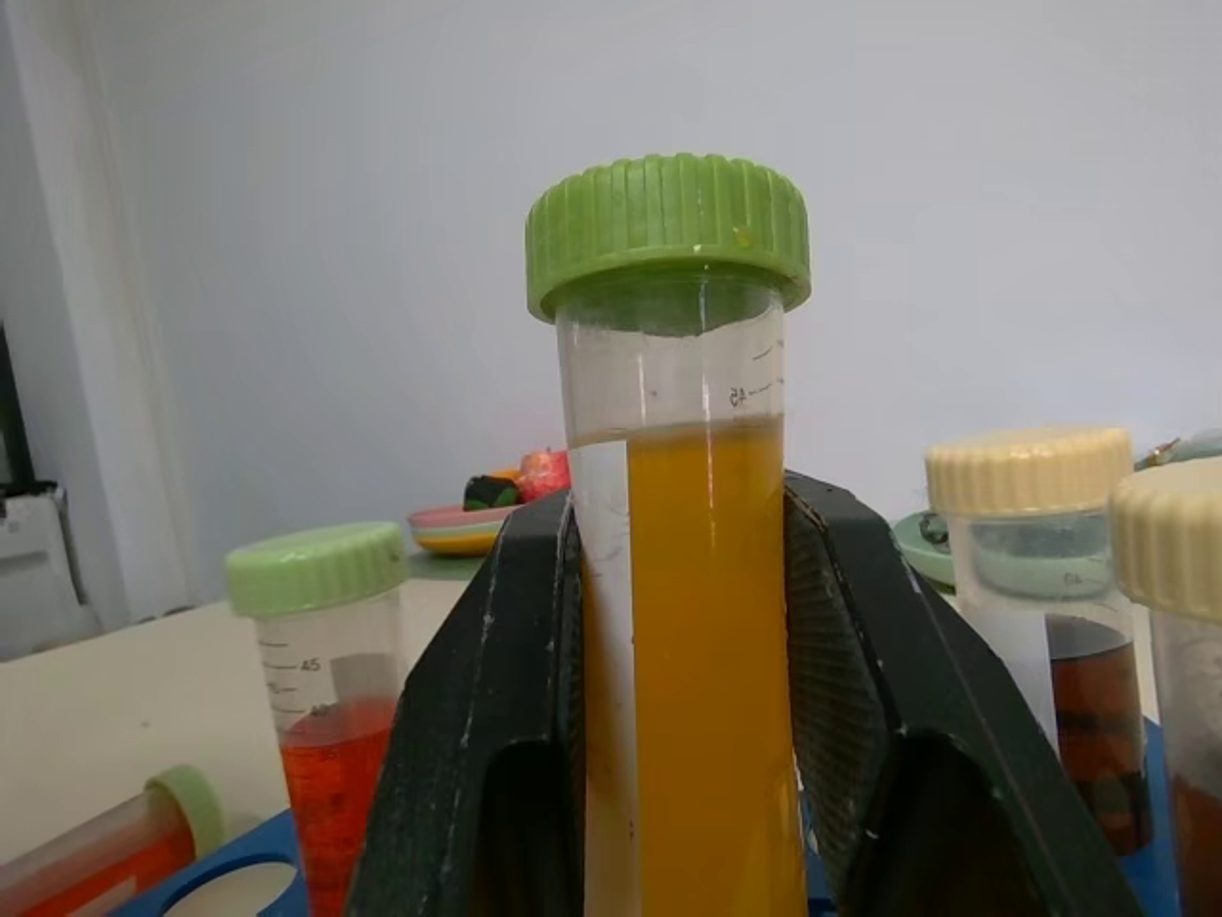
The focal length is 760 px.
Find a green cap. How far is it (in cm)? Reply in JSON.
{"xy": [684, 209], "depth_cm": 7.1}
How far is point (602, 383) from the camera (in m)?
0.078
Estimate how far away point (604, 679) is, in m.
0.079
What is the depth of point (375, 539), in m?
0.149
